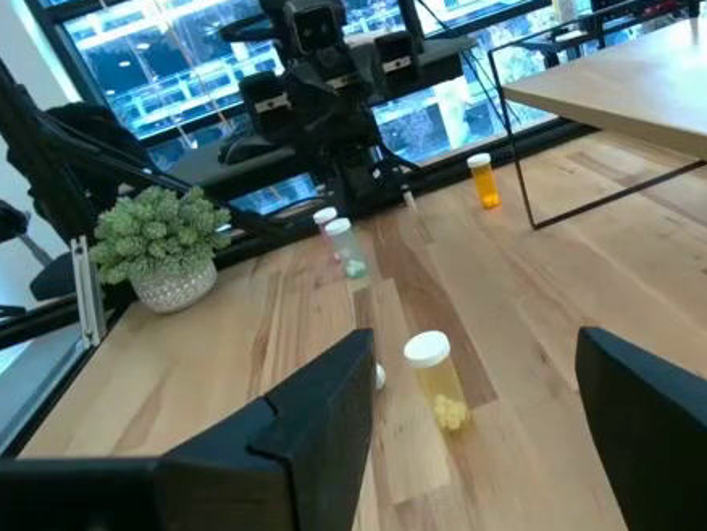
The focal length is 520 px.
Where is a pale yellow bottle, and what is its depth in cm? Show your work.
Pixel: (426, 349)
Opposite edges: (421, 335), (463, 426)
Size in pixels = √((463 - 421)² + (426 - 335)²) = 100 px
Actual size ≈ 6.4 cm
Distance from the camera = focal length × actual size / size in pixels = 520 × 6.4 / 100 = 33.3 cm
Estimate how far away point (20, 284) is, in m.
2.470
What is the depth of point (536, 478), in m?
0.277
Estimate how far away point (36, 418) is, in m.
0.501
